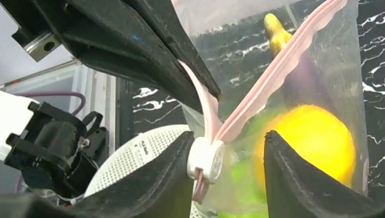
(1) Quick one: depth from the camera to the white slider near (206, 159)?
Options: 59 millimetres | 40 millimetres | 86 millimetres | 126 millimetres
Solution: 126 millimetres
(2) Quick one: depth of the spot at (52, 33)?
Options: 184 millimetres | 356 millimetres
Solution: 184 millimetres
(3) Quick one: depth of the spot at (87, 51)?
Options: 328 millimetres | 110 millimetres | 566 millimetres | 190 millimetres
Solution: 190 millimetres
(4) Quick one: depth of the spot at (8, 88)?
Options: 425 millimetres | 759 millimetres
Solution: 759 millimetres
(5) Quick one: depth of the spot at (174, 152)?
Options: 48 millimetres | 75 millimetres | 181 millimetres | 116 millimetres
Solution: 116 millimetres
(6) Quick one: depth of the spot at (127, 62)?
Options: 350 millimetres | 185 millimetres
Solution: 185 millimetres
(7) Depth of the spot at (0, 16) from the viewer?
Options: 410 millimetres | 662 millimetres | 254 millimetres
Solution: 662 millimetres
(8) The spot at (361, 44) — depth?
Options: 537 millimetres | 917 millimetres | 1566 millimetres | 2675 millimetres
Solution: 537 millimetres
